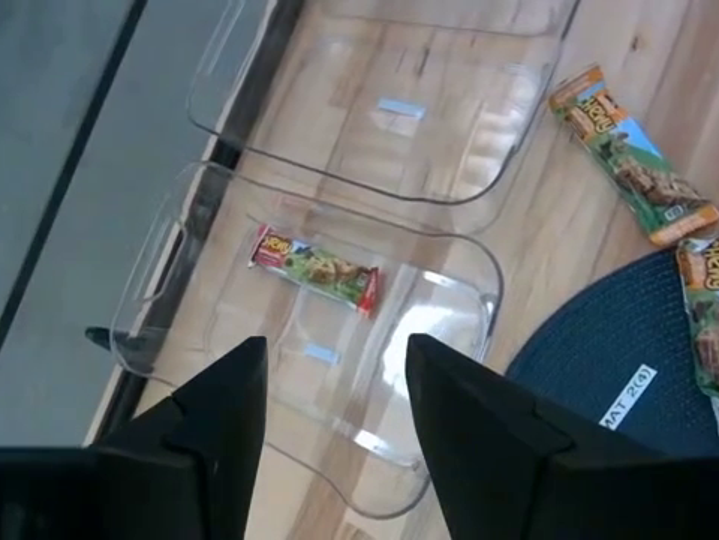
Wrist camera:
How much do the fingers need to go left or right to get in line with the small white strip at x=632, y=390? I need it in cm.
21.1 cm to the right

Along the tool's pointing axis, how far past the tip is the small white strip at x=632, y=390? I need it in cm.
17.5 cm

